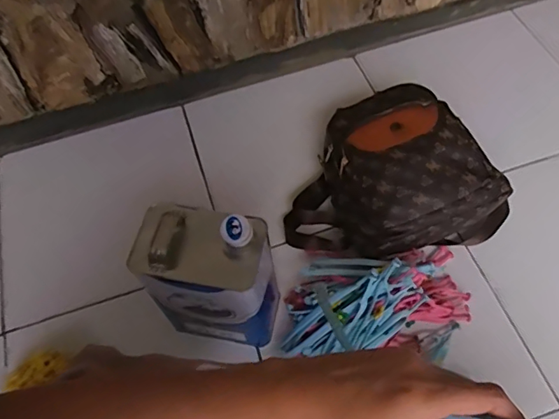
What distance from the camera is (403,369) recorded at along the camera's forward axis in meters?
0.282

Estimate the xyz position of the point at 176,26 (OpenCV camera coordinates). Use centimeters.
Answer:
(-19.3, -34.1, 93.5)

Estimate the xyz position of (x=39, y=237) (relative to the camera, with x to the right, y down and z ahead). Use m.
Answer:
(-0.451, 0.052, 0.943)

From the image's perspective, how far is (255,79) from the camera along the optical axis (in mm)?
1067

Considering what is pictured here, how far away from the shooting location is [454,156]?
780mm

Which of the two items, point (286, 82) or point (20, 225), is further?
point (286, 82)

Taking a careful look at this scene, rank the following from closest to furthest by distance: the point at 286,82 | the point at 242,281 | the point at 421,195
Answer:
the point at 242,281
the point at 421,195
the point at 286,82

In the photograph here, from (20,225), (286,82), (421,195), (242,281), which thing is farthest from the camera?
(286,82)

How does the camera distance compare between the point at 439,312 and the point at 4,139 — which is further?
the point at 4,139

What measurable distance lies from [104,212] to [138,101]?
0.786 feet

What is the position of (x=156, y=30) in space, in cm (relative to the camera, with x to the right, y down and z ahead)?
(-22.7, -33.1, 93.0)

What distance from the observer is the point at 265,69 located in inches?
41.75

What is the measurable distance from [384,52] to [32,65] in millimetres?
704

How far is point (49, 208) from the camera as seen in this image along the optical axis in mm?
973

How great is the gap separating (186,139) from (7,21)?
1.177 feet

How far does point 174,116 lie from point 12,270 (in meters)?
0.424

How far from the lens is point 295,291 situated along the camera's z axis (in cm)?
81.7

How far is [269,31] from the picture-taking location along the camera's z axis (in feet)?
3.315

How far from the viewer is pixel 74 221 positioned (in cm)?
95.4

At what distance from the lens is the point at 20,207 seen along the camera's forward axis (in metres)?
0.971

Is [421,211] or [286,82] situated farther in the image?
[286,82]

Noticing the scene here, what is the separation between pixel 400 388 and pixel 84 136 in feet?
3.024

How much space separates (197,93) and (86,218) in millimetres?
335
